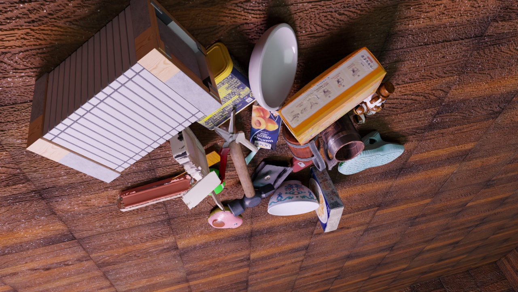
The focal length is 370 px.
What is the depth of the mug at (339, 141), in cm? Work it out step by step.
Endpoints: (323, 155), (360, 136)
Physical span ≈ 9.7 cm
Span in the image = sqrt((360 - 323)^2 + (155 - 136)^2) = 42 px
Depth = focal length * physical span / span in the image = 370 * 9.7 / 42 = 85.5 cm
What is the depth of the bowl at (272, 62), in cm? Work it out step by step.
Endpoints: (283, 23), (268, 111)
Physical span ≈ 15.6 cm
Span in the image = sqrt((283 - 268)^2 + (111 - 23)^2) = 89 px
Depth = focal length * physical span / span in the image = 370 * 15.6 / 89 = 64.9 cm
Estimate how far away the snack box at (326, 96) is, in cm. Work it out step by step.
Endpoints: (287, 127), (378, 60)
Physical span ≈ 22.0 cm
Span in the image = sqrt((378 - 287)^2 + (127 - 60)^2) = 113 px
Depth = focal length * physical span / span in the image = 370 * 22.0 / 113 = 72.0 cm
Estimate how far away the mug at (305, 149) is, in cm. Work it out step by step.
Endpoints: (283, 125), (324, 168)
Physical span ≈ 13.9 cm
Span in the image = sqrt((324 - 283)^2 + (168 - 125)^2) = 59 px
Depth = focal length * physical span / span in the image = 370 * 13.9 / 59 = 87.2 cm
